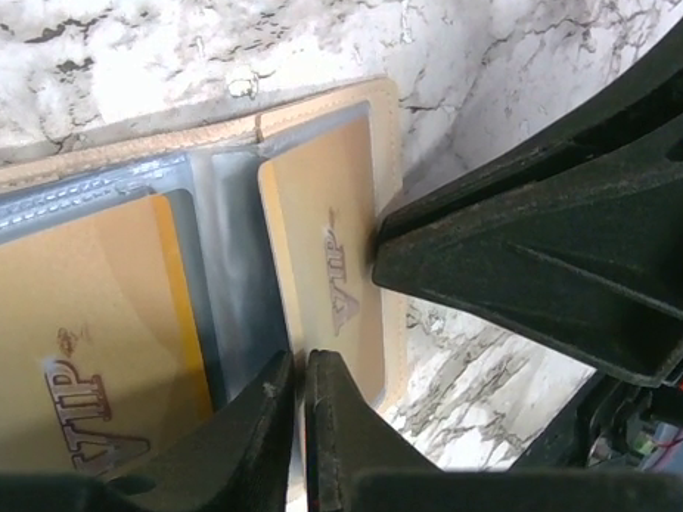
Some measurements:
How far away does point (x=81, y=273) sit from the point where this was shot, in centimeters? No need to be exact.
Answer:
about 12cm
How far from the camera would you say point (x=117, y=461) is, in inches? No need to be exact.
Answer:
about 5in
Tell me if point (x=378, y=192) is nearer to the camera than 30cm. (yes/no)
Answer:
yes
